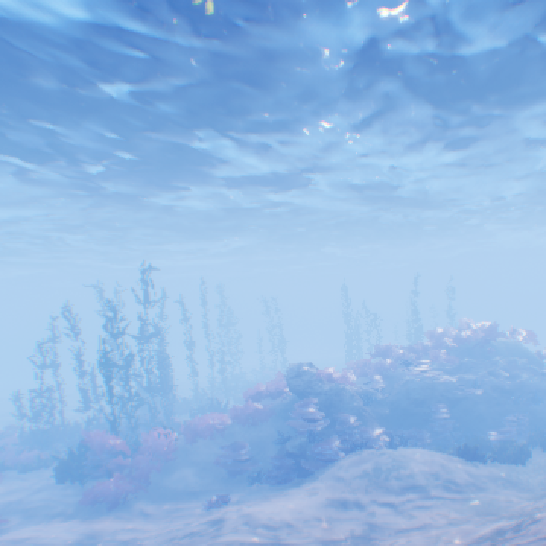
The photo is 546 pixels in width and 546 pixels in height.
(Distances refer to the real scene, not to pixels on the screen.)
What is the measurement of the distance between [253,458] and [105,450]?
18.7ft

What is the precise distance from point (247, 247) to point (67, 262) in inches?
762

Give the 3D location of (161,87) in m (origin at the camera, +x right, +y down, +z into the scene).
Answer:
(-3.03, -5.21, 15.97)

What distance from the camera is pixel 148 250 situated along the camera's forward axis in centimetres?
4982

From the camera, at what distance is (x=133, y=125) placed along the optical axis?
18.8m

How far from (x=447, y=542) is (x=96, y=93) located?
15.4m

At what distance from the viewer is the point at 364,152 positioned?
73.6ft

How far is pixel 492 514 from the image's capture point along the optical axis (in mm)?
9624

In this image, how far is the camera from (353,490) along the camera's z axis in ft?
39.7

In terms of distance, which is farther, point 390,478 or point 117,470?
point 117,470

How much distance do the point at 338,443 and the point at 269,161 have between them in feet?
43.5

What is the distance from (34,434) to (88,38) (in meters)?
19.2

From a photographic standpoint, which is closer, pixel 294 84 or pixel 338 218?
pixel 294 84

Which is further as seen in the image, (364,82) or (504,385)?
(504,385)

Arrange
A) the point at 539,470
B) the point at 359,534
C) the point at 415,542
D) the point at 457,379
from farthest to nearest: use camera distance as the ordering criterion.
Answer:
the point at 457,379, the point at 539,470, the point at 359,534, the point at 415,542

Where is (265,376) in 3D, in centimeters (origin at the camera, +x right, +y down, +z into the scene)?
(-46, 922, 4221)

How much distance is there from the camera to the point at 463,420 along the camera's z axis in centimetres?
1965

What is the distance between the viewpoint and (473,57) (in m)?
14.2

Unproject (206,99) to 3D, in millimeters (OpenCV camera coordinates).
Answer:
(-1889, -5225, 16823)

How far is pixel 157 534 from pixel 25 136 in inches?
572

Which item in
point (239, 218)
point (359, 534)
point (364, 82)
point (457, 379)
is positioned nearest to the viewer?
point (359, 534)

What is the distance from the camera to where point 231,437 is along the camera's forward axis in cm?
1869

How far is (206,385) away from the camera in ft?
141
